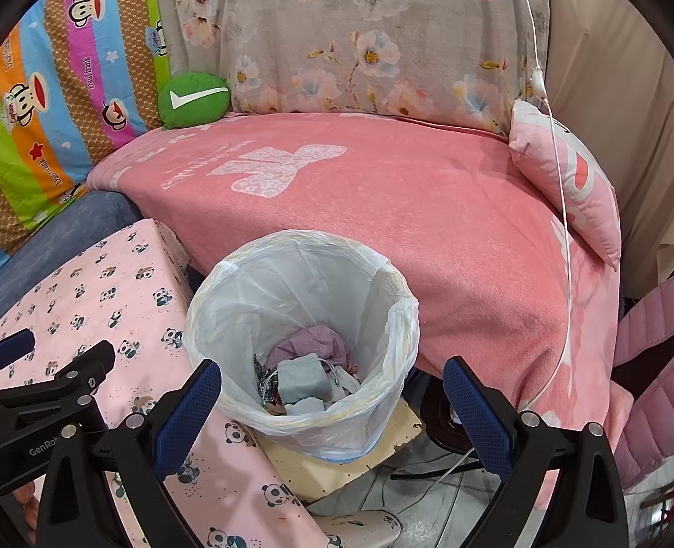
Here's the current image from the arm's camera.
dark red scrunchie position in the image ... No dark red scrunchie in this image
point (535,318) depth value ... 26.3cm
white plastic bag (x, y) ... (393,326)
